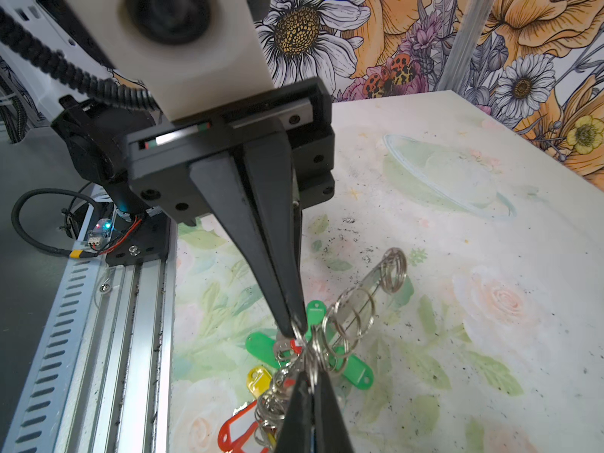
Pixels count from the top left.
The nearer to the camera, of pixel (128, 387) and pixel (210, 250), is pixel (128, 387).
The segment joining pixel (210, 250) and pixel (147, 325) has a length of 10.7cm.
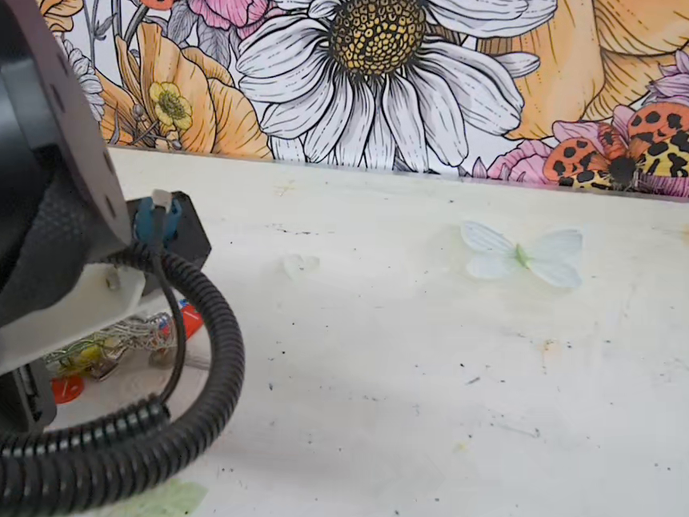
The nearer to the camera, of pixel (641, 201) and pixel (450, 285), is pixel (450, 285).
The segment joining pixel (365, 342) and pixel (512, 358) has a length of 10.2cm.
